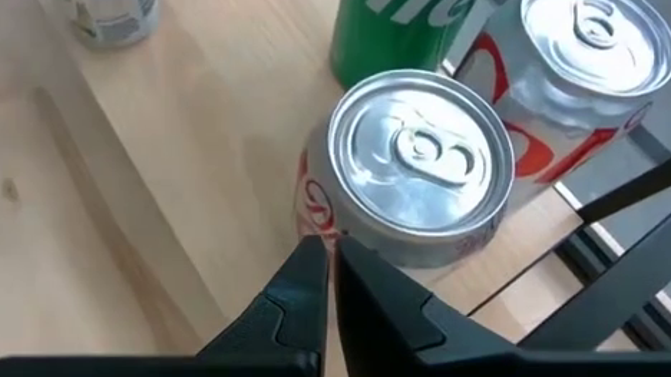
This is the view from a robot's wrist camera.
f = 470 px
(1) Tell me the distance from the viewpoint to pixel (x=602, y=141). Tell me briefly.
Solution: That's 169 millimeters.
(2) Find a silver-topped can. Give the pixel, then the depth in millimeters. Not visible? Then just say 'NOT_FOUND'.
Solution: (x=420, y=164), 133 millimeters
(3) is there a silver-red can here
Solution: yes
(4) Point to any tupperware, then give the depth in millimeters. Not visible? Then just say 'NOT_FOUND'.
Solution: NOT_FOUND
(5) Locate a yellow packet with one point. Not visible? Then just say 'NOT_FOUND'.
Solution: NOT_FOUND
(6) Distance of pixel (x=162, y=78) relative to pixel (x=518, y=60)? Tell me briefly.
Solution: About 203 millimeters.
